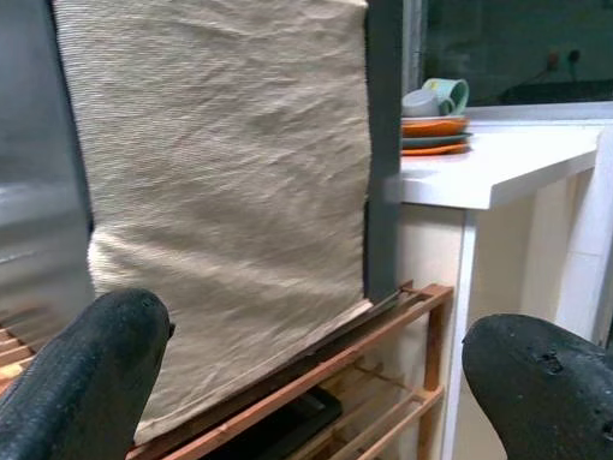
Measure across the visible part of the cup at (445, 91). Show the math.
True size ~ 6.5 cm
Opposite edges: (445, 79), (445, 114)
Size in the image = 114 - 79 = 35 px
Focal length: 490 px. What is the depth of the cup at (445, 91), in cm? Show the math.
Depth = focal length * true size / size in the image = 490 * 6.5 / 35 = 91.0 cm
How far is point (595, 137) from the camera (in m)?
0.941
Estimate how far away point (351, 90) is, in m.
0.500
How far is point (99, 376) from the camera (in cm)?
7.1
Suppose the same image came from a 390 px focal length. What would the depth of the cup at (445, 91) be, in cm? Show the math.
Depth = focal length * true size / size in the image = 390 * 6.5 / 35 = 72.4 cm
